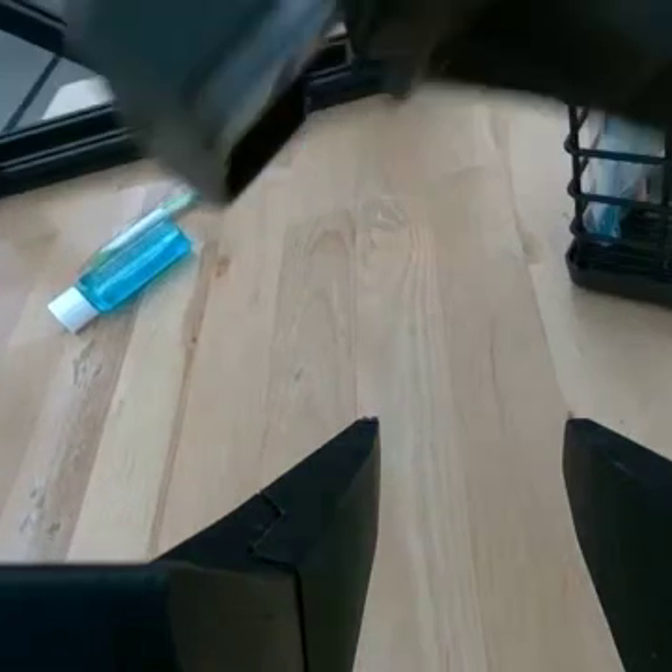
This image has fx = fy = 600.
**Question:** If I draw an arrow from the teal tube at (120, 275) to the gripper, does it point right or left?
**Answer:** Right.

**Question:** The teal tube at (120, 275) would end up on which side, right or left, if the picture were turned through 180°?
**Answer:** Right.

